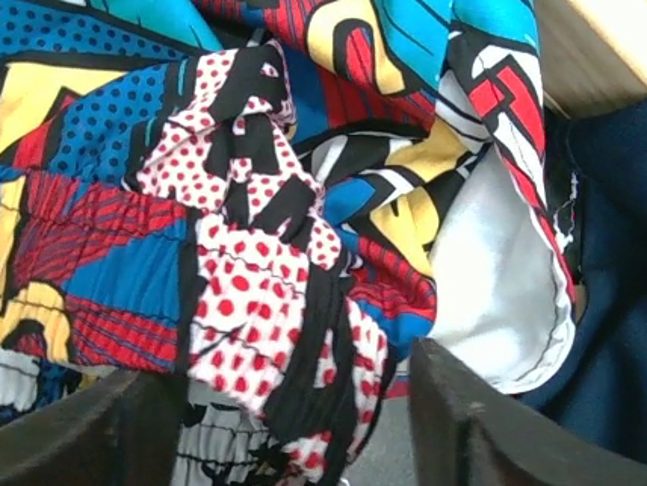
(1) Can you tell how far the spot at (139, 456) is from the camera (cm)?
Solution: 9.8
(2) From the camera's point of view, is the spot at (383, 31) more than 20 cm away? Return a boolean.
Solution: false
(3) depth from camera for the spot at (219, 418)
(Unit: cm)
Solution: 15.6
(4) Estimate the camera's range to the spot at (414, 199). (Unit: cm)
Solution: 18.8
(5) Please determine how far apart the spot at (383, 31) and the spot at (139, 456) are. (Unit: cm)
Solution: 11.2
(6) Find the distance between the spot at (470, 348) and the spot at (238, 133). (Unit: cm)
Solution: 8.9
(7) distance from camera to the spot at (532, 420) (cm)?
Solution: 9.3
